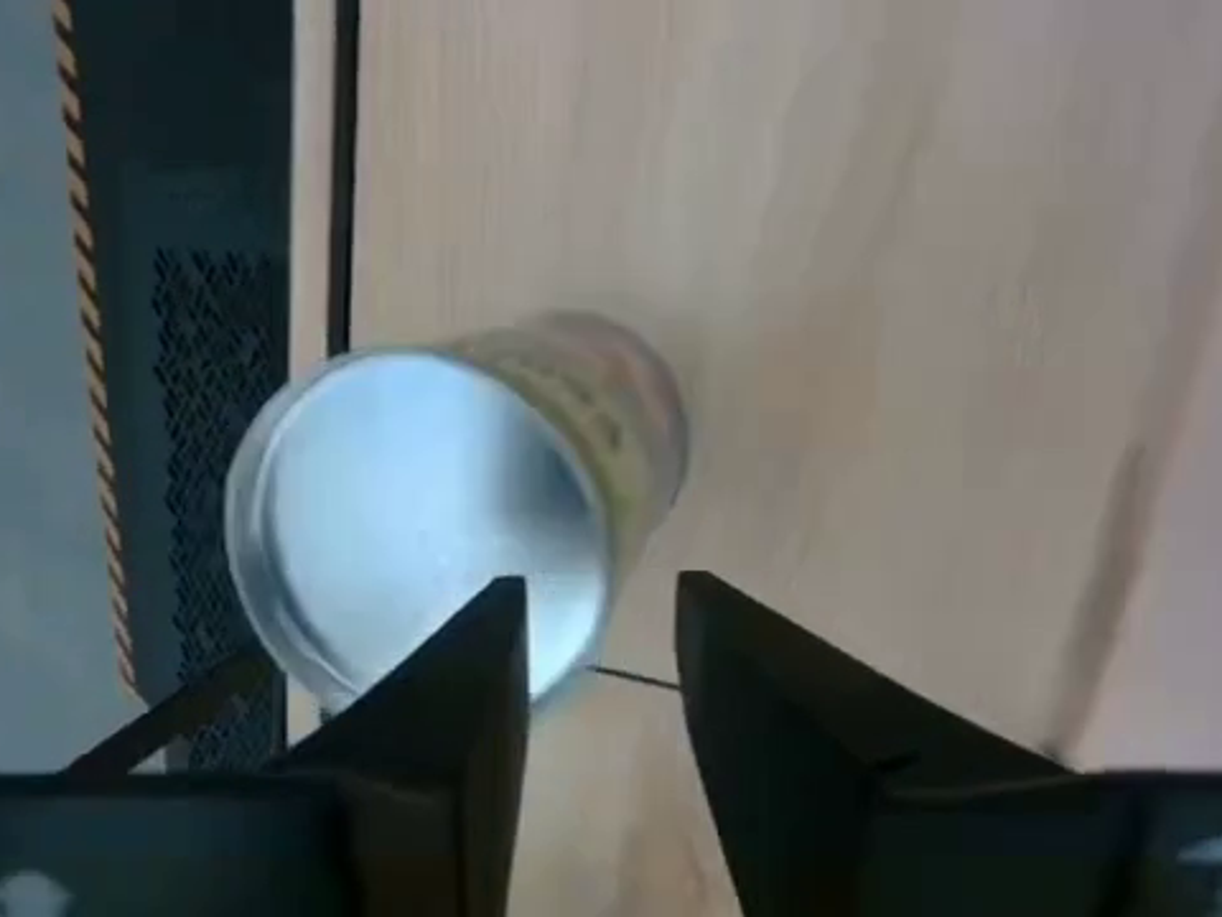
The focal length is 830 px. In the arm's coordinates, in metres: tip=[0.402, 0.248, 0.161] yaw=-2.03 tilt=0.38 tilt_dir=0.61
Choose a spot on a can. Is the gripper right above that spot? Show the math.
Can: at (472, 459)
Going straight down, the gripper lands at: (627, 573)
Gap right in the image ≈ -0.024 m
Gap up in the image ≈ 0.017 m
Image right, in the arm's axes = (cos(yaw), sin(yaw)) = (cos(-2.03), sin(-2.03)) = (-0.443, -0.896)
Image up, in the arm's axes = (-sin(yaw), cos(yaw)) = (0.896, -0.443)
Move = gap right * image right + gap up * image up = -0.024 * (-0.443, -0.896) + 0.017 * (0.896, -0.443) = (0.026, 0.014) m
Goal = tip + move = (0.402, 0.248) + (0.026, 0.014) = (0.428, 0.262) m
Length of the move = sqrt(0.026^2 + 0.014^2) = 0.030 m
Lined up (within 0.02 m)? 0.030 >= 0.02, so no
